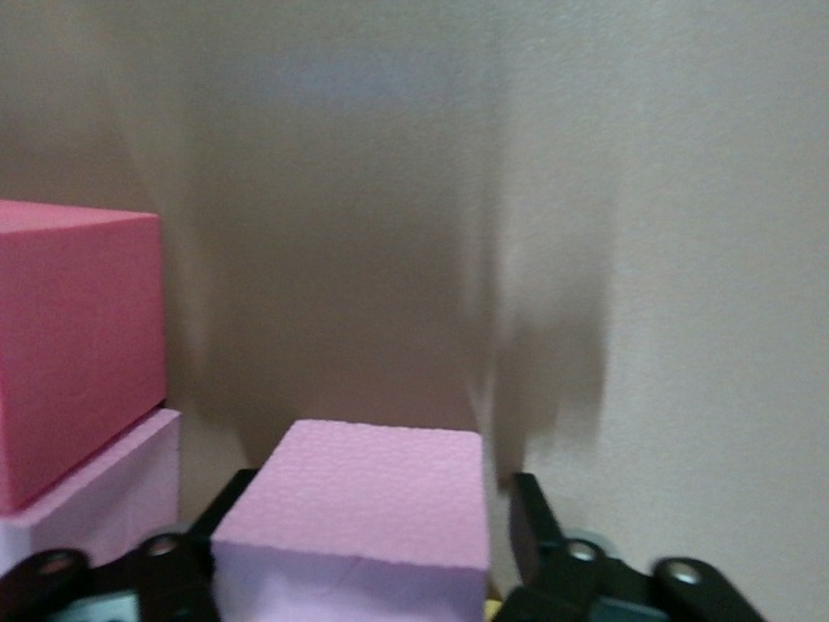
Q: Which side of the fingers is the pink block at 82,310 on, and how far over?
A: That's 2.7 inches to the left.
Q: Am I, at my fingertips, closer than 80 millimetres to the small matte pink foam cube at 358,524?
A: Yes
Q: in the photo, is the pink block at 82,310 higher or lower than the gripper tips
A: In the photo, the pink block at 82,310 appears higher than the gripper tips.
